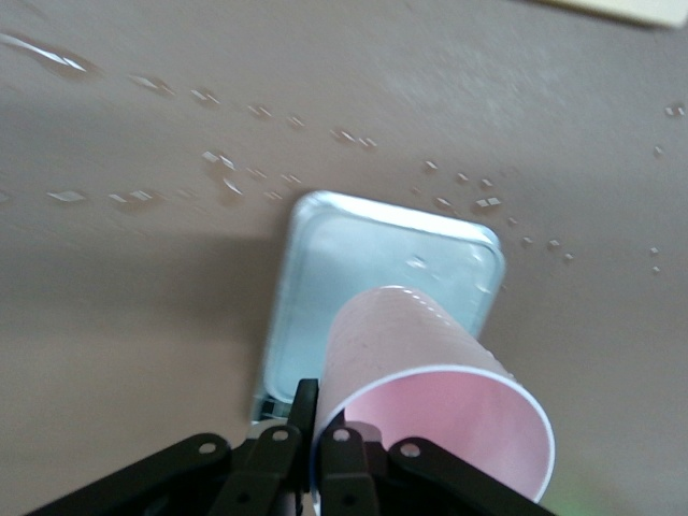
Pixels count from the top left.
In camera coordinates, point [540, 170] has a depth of 30.0 cm.
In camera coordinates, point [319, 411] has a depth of 13.4 cm.
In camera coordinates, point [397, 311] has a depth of 16.7 cm.
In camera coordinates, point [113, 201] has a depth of 26.3 cm.
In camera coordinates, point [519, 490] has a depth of 13.6 cm.
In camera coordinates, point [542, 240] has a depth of 32.2 cm.
